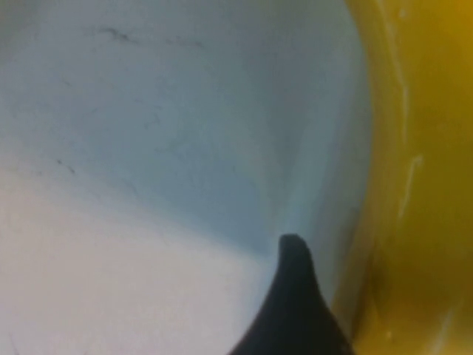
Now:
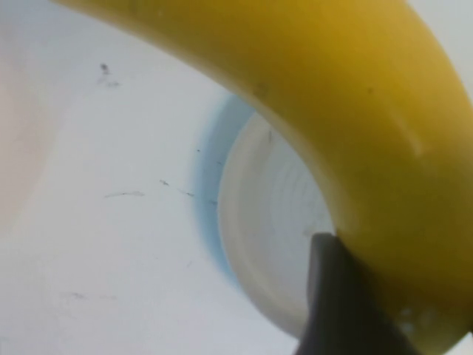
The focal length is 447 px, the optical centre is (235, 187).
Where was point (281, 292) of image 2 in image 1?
out of view
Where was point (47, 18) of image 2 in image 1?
out of view
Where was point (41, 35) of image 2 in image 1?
out of view
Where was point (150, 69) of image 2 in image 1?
out of view
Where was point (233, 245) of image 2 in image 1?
out of view
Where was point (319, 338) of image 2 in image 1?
on the gripper
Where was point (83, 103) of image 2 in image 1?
out of view
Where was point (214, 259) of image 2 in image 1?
out of view
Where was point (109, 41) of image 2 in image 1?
out of view
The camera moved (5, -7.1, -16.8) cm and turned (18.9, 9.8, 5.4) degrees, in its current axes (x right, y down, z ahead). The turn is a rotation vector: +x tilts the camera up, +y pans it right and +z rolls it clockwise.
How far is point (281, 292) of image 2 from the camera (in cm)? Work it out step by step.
Match in image 1: out of view, so can't triangulate
Estimated depth ≈ 30.1 cm
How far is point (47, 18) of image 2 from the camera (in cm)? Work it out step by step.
Match in image 1: out of view, so can't triangulate
Estimated depth ≈ 29.9 cm
